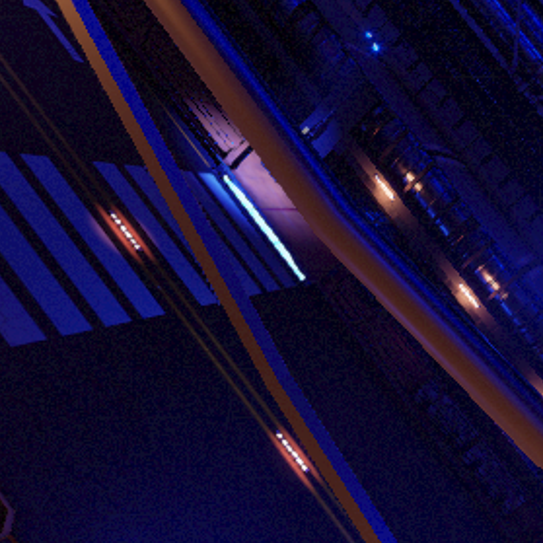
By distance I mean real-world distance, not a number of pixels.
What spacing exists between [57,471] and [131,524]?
4.66 ft

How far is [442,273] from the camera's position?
22.3m

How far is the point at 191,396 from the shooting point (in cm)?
1338

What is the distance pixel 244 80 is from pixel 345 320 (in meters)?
19.7

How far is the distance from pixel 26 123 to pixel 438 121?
41.9 ft

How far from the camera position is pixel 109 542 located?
9.83 meters

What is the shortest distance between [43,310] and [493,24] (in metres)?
15.6

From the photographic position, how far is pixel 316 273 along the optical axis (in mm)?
21299

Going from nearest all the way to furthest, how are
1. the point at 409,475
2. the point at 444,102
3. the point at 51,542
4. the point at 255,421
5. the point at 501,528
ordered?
the point at 51,542 → the point at 255,421 → the point at 409,475 → the point at 501,528 → the point at 444,102

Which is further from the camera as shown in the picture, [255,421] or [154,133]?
[255,421]

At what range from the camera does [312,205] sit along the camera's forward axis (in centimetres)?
93

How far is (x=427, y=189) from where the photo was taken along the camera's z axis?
22.6 m

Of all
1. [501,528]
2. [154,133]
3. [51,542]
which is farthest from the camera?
[501,528]

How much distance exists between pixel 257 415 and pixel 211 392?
1.28m

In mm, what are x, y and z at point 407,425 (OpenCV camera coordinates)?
(4314, 4871, 18837)

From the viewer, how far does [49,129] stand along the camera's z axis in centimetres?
1685

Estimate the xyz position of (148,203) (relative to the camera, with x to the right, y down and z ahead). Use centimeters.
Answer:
(-301, -164, 1756)

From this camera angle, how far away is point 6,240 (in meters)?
13.2

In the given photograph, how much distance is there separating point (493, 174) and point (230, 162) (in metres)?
9.01

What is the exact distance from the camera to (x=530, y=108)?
66.5ft

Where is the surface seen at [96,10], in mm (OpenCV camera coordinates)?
(-5509, -8475, 23814)

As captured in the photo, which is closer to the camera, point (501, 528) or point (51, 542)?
point (51, 542)

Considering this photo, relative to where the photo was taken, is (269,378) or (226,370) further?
(226,370)
